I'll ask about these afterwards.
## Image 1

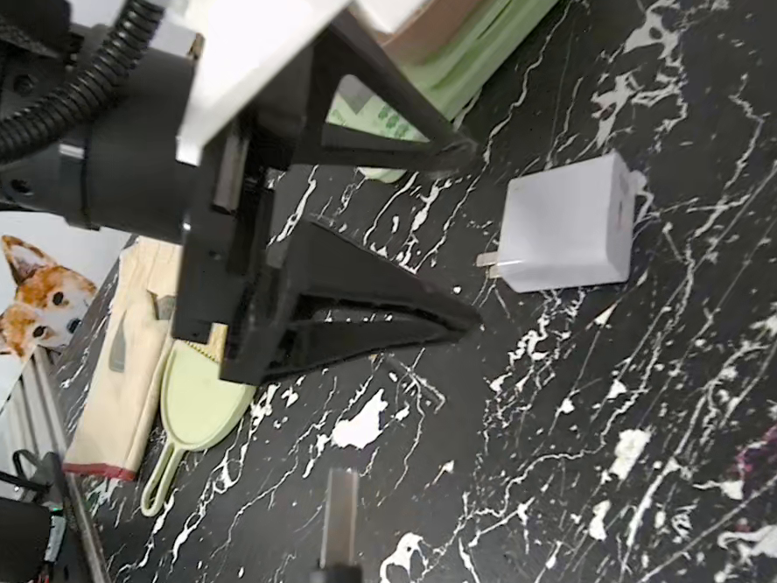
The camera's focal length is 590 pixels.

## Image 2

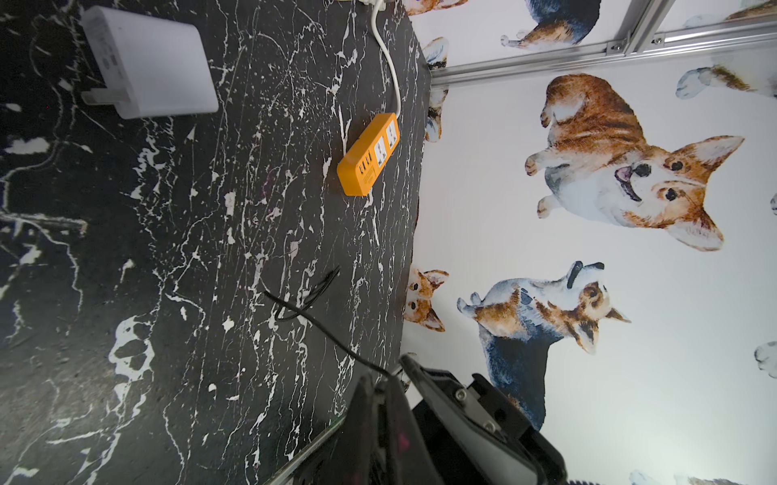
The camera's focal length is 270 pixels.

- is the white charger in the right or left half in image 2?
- left
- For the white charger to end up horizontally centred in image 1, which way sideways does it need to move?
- left
